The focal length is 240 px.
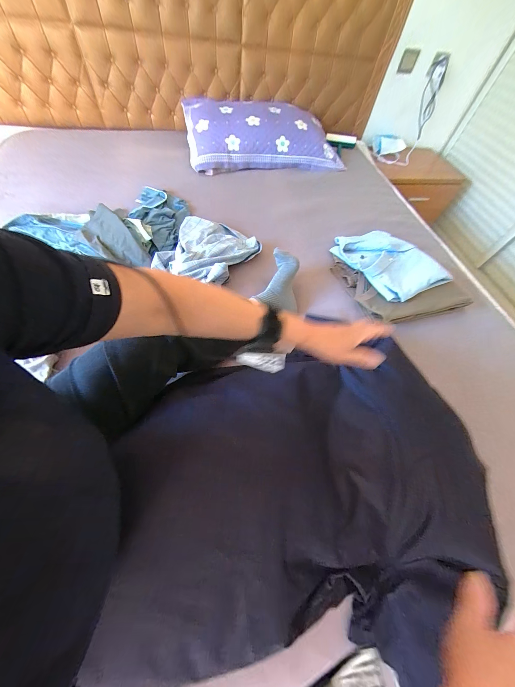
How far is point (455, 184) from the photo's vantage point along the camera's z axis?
1354mm

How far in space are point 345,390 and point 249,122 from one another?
129.9 cm

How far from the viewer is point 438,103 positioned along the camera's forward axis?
141.0 centimetres

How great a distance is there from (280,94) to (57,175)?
121.9cm

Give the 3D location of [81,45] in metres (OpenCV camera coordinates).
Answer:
(-0.711, -1.206, 0.968)

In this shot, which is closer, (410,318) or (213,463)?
(213,463)

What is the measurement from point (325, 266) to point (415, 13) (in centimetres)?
136.0

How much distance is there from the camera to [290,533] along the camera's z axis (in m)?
0.37

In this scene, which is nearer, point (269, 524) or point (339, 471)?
point (269, 524)

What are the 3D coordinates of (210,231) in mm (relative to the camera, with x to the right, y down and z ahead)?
(-164, -392, 839)

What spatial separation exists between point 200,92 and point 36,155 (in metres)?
0.80

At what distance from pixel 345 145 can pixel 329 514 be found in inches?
66.25

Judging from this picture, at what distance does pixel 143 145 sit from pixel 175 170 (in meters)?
0.23

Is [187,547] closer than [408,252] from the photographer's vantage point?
Yes

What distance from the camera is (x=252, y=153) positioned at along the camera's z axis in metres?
1.16

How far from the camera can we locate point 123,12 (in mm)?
922

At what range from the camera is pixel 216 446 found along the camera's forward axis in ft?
1.49

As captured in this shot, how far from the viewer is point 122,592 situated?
30.7 centimetres

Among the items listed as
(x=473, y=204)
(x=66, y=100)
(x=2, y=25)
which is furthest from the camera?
(x=473, y=204)

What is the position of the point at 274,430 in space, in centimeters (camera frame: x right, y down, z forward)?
(3.4, 17.3, 47.3)

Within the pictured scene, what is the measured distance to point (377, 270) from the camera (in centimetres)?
73.5

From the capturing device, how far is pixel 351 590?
0.39 metres

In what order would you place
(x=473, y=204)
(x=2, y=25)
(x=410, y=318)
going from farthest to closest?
(x=473, y=204), (x=2, y=25), (x=410, y=318)
